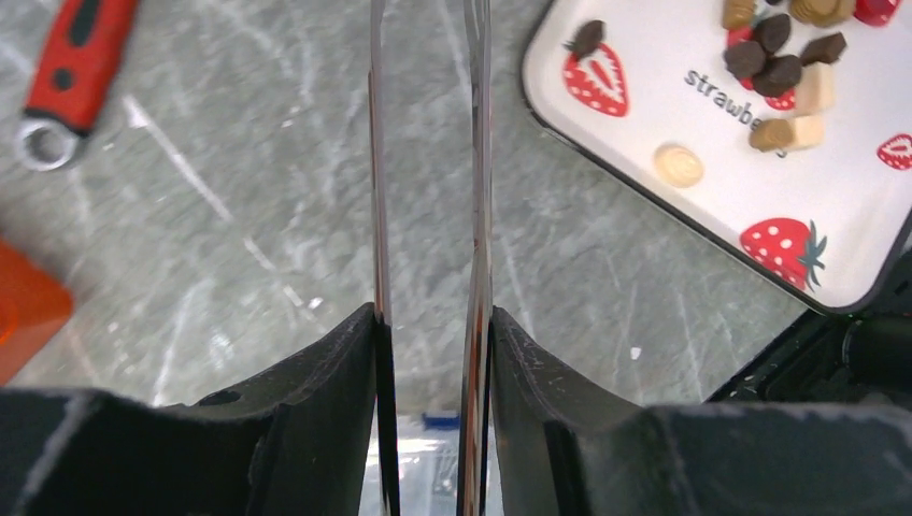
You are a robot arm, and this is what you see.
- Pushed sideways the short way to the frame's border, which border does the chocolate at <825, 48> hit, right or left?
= right
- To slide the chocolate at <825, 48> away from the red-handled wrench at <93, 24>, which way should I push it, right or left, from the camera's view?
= right
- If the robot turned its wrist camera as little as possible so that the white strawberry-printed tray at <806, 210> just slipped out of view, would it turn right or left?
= left
